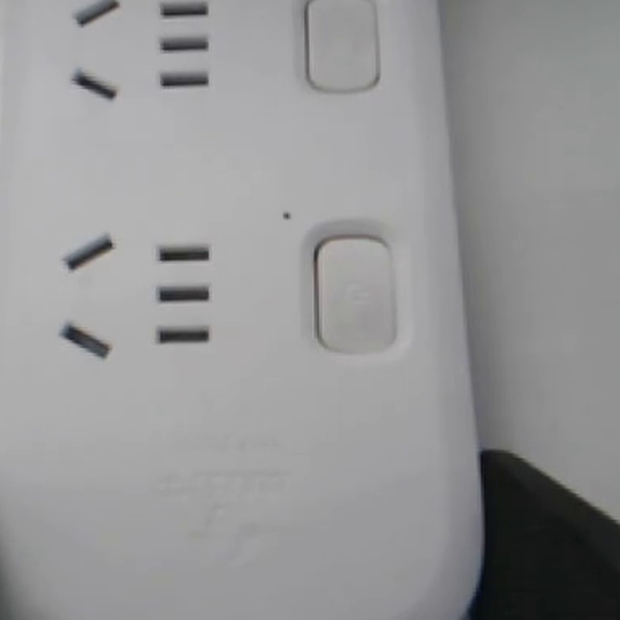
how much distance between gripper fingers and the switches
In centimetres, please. 4.1 cm
